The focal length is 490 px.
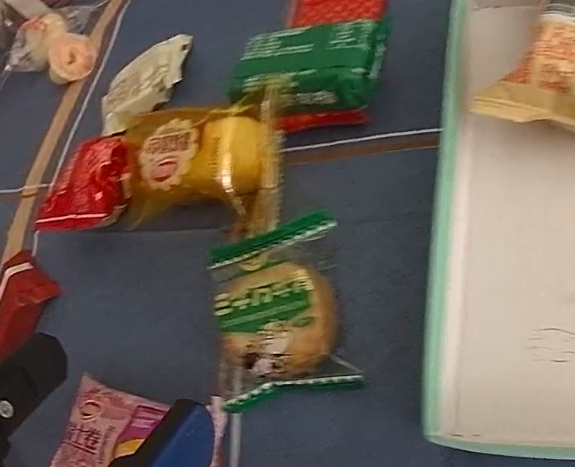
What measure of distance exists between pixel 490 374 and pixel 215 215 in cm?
16.2

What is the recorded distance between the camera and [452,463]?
160 mm

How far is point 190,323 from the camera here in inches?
9.60

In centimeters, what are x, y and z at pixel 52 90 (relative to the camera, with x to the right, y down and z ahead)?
(-23.8, -13.8, 42.9)

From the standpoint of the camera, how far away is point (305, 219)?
21.7cm

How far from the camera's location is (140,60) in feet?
1.10

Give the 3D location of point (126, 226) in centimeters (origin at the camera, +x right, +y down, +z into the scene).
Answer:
(-10.1, -0.5, 29.4)

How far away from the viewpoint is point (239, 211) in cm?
23.4

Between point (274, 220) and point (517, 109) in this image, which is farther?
point (274, 220)

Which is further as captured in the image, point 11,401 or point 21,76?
point 21,76

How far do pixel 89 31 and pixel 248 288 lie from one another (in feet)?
1.23

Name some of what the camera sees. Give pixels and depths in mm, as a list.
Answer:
- orange packet [572, 62]: 159 mm
- green-rimmed white tray [444, 194]: 177 mm

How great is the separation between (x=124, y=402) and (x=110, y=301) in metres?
0.08

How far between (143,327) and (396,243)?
144 mm

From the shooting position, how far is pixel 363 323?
0.20 meters

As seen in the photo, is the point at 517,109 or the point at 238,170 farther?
the point at 238,170

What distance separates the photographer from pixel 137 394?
24.4cm

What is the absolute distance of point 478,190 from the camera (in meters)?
0.20
